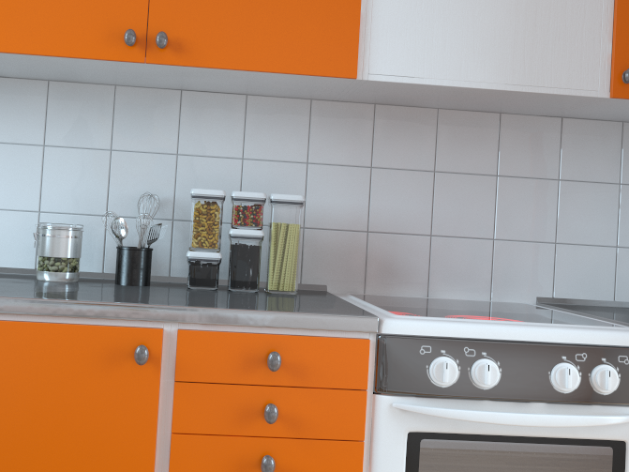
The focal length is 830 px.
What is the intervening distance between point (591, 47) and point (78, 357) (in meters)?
1.46

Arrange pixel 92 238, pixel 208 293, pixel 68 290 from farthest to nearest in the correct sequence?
pixel 92 238, pixel 208 293, pixel 68 290

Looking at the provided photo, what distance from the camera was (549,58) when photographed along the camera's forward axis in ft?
6.98

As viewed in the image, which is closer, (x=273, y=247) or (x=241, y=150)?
(x=273, y=247)

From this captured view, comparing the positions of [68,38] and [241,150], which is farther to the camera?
[241,150]

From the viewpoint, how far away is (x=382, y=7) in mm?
2062

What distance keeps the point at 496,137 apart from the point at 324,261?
2.04ft

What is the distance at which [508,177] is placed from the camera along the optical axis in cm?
248

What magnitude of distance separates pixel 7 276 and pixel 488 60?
1.37 meters

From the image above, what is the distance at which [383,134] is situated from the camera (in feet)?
7.94

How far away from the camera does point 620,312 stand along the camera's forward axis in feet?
7.64

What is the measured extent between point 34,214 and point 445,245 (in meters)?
1.18

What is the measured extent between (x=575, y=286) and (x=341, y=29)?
42.1 inches

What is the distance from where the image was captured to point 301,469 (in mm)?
1719

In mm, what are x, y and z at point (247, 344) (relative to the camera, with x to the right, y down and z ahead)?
(-136, 222, 1700)

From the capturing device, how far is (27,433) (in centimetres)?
164

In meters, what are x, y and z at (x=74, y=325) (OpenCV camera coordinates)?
(-0.48, 0.18, 1.65)

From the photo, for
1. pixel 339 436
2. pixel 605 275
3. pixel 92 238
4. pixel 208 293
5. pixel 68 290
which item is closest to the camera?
pixel 339 436

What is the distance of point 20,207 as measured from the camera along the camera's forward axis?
89.5 inches

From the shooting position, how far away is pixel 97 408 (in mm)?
1657

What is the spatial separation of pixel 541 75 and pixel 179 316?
43.7 inches

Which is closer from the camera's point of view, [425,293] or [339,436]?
[339,436]

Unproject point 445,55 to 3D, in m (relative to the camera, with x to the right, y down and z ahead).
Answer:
(0.33, -0.45, 2.09)
